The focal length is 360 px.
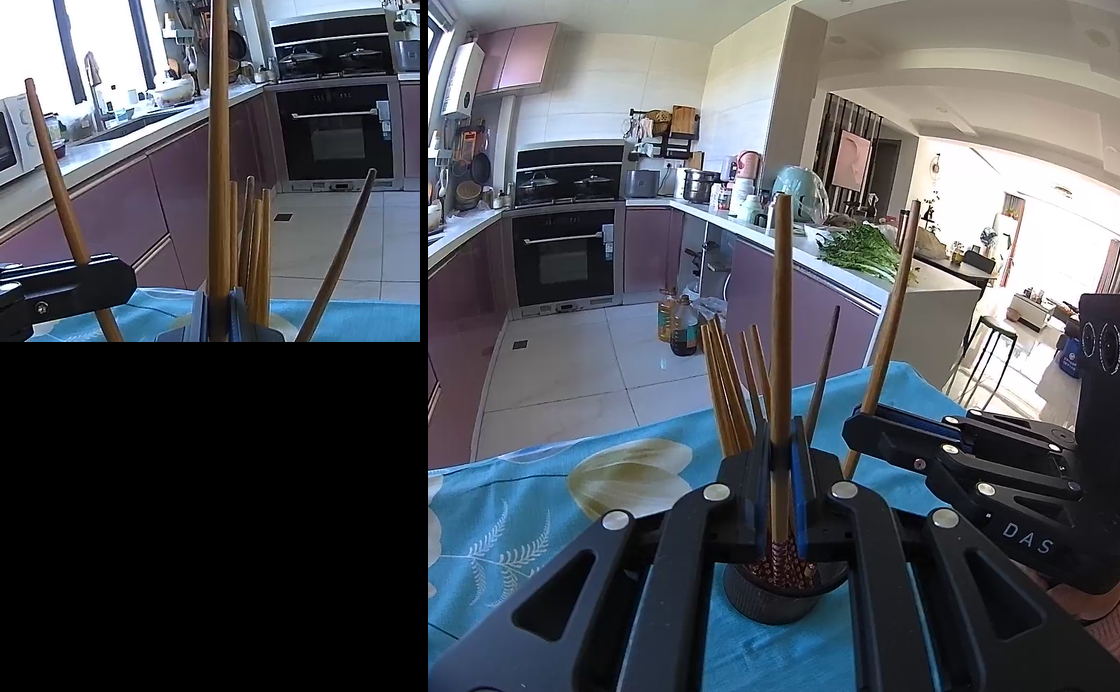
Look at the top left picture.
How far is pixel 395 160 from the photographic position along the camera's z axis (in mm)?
2143

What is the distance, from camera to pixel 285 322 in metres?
0.328

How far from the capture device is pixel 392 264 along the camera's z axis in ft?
4.938

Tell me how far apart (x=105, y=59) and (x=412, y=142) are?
200.1cm

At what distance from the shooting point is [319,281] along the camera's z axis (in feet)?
5.008

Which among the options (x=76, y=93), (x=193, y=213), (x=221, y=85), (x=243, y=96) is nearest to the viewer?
(x=221, y=85)

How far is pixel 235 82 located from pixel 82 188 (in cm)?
197.7

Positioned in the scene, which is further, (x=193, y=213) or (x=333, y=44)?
(x=333, y=44)

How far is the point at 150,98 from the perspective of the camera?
7.335ft

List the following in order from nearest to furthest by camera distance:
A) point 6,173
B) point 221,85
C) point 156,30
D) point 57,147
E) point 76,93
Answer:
point 221,85
point 6,173
point 57,147
point 76,93
point 156,30

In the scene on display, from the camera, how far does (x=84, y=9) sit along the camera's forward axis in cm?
190.0

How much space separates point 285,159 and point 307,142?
21.0cm

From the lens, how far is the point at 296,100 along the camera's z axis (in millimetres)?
2318

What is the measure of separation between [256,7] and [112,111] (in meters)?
1.598

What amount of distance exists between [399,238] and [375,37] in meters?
1.430

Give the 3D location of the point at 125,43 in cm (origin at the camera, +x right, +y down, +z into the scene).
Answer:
(-56.0, -86.2, 227.1)

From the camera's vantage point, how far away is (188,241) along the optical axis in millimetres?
1435

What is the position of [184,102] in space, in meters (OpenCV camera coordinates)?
(-0.153, -0.421, 2.178)

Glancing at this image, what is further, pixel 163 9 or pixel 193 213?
pixel 163 9

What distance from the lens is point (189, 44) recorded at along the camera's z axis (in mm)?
2483

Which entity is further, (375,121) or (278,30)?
(278,30)

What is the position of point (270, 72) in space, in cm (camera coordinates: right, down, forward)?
(45.0, -75.8, 266.1)

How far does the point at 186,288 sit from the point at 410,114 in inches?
67.46
